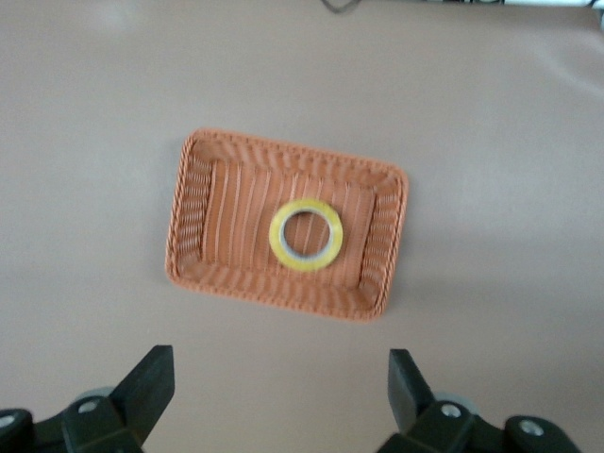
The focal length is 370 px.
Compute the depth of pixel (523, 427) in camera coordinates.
10 centimetres
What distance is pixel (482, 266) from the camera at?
61 centimetres
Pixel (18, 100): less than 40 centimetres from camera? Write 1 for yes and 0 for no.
0
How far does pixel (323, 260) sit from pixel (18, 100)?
56 centimetres
